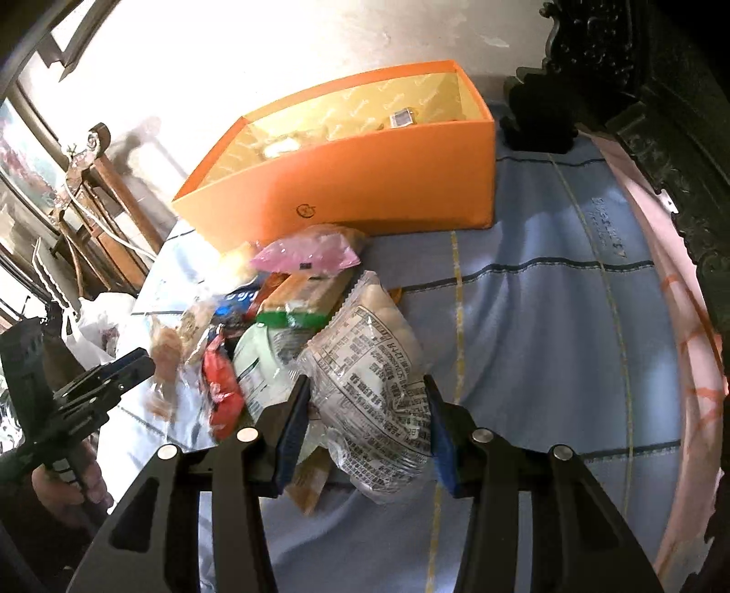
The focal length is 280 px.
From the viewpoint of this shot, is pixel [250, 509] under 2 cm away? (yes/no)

no

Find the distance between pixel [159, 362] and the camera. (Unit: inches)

10 in

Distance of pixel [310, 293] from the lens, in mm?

203 mm

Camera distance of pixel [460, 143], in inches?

7 in

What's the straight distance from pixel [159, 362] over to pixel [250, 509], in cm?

28 cm

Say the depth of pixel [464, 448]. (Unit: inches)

3 in

